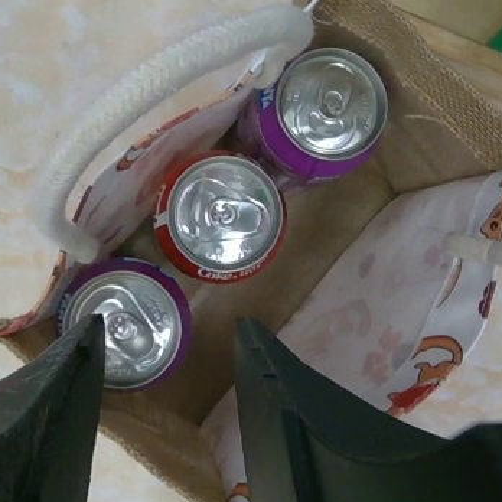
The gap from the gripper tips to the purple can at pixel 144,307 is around 10.8cm.
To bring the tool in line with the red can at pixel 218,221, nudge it right.
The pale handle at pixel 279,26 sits 8.1cm from the gripper's fingertips.
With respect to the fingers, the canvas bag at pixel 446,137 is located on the right.
